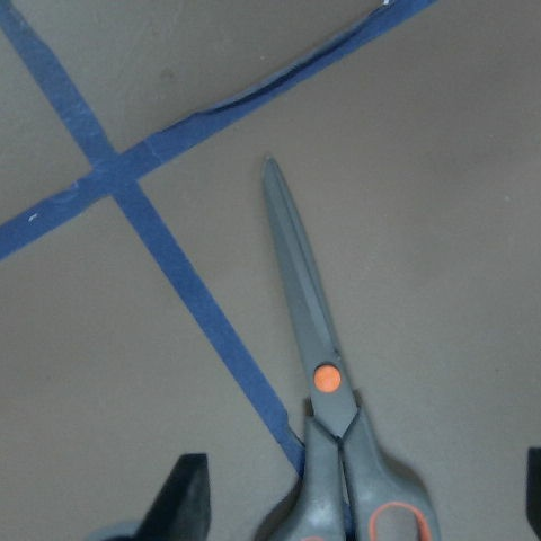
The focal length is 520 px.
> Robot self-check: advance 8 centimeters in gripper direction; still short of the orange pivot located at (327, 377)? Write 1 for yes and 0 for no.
0
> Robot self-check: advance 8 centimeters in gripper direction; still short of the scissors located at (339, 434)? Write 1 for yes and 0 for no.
0
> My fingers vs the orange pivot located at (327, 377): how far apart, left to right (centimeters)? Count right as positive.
-1.2
